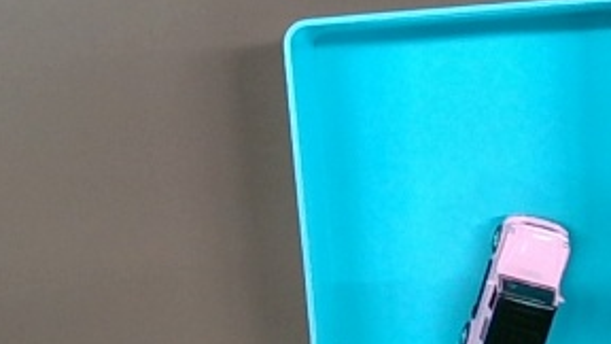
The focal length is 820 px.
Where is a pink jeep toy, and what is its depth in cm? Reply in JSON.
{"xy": [505, 334], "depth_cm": 57.0}
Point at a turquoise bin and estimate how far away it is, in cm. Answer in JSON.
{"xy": [448, 122], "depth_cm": 59.8}
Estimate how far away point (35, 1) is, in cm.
59.9
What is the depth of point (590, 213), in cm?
60.0
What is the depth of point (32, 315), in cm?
64.3
